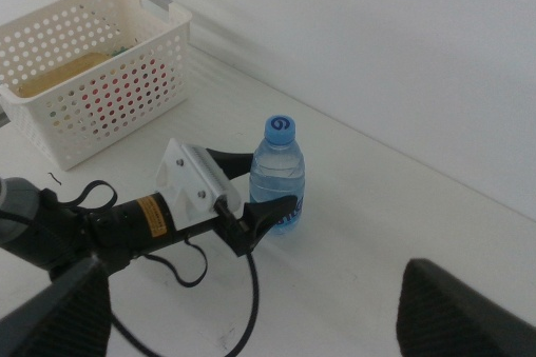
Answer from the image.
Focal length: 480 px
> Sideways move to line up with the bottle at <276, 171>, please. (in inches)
right 1.8 inches
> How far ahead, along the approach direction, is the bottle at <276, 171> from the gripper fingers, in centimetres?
approximately 37.5 centimetres
